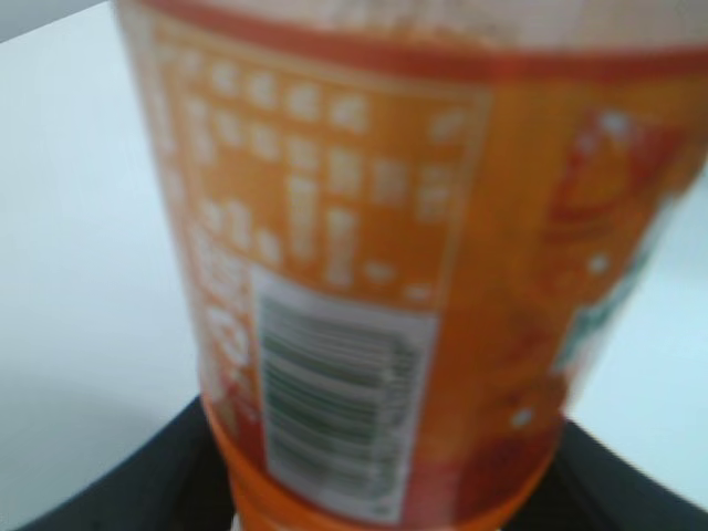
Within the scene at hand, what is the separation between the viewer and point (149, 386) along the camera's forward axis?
0.184 m

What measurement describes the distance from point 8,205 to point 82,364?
0.091 meters

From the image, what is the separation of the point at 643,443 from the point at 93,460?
174 millimetres

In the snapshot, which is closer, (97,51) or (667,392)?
(667,392)

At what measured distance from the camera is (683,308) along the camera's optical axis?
0.744 ft

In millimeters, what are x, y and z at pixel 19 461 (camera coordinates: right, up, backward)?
(-100, -63, -162)

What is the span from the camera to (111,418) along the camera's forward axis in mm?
175

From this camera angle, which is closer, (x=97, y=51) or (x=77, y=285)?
(x=77, y=285)

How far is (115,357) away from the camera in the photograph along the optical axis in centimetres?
19.0

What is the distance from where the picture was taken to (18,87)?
0.289 meters

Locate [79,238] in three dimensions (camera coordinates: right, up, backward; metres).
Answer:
(-0.115, 0.005, -0.226)

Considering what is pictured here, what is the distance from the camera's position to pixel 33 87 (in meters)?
0.291

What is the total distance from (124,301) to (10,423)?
0.054 m

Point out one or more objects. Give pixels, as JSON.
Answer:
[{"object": "orange-green-white label band", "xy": [365, 278]}]

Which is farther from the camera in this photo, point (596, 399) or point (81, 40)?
point (81, 40)

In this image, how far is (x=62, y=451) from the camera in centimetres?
16.5

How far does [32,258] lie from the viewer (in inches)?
8.47

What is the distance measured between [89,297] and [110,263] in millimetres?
18
